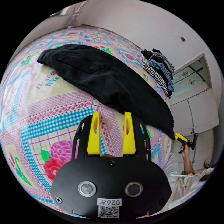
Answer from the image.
1. What's the depth of point x=168, y=134 in this frame?
1. 41 cm
2. 20 cm
3. 9 cm
1.
2. What's the depth of point x=111, y=62 in this frame?
1. 27 cm
2. 17 cm
1.
3. What's the depth of point x=104, y=114 in this frame?
1. 20 cm
2. 11 cm
1.
4. What's the depth of point x=148, y=109 in this frame?
1. 12 cm
2. 31 cm
3. 20 cm
4. 8 cm
2.
5. What's the depth of the black jeans seen at x=105, y=81 in this frame?
1. 39 cm
2. 21 cm
2.
6. What's the depth of point x=154, y=67 in this frame?
1. 53 cm
2. 34 cm
3. 83 cm
1.
7. Order point x=76, y=126 and point x=149, y=114 by distance to the camera: which is closest?
1. point x=149, y=114
2. point x=76, y=126
2.
8. How much is the distance from the black jeans seen at x=105, y=81 to point x=149, y=114?
1. 26 cm
2. 48 cm
1.
